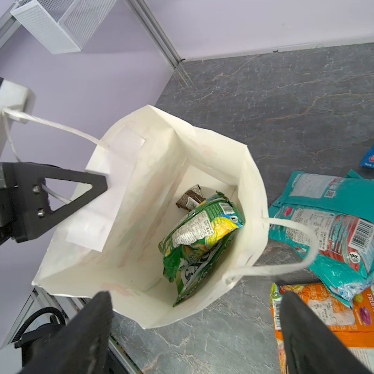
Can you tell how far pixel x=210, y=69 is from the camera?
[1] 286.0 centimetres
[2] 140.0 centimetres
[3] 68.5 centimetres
3

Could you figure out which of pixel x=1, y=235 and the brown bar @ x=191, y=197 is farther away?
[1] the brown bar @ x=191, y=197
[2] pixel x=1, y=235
1

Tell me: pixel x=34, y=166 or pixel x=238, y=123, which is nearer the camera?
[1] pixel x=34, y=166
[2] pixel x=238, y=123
1

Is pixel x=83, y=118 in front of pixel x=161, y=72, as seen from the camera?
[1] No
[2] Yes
2

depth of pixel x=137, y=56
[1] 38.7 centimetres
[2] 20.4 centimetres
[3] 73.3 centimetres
3

